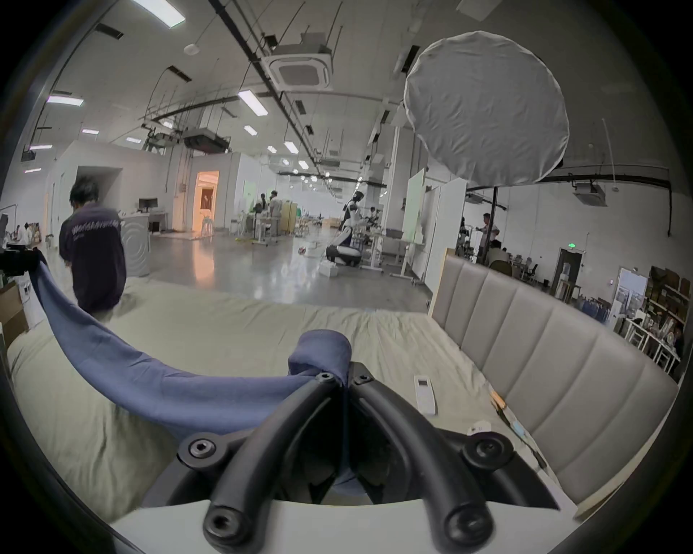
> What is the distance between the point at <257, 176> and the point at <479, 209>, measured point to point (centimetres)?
927.4cm
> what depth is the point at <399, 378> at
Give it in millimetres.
570mm
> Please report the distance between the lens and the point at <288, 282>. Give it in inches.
108.4in
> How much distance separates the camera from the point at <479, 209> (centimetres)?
744.3cm
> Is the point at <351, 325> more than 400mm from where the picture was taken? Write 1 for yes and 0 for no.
1
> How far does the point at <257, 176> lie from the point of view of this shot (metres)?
6.748m
